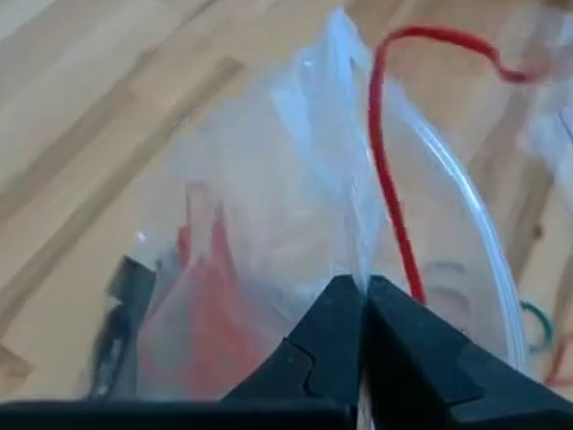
Question: Range to the surface at (107, 177)?
Answer: About 32.6 cm

Question: Tell me how far into the scene the surface at (59, 344) sits, measured from the camera.
Answer: About 27.4 cm

Question: What's the distance from my viewpoint to the surface at (7, 356)?
Answer: About 26.8 cm

Question: Could you estimate how far the surface at (68, 111) is from the camera?
Answer: About 34.6 cm

Question: Compute the depth of the surface at (385, 279) in camera coordinates.
Answer: About 10.3 cm

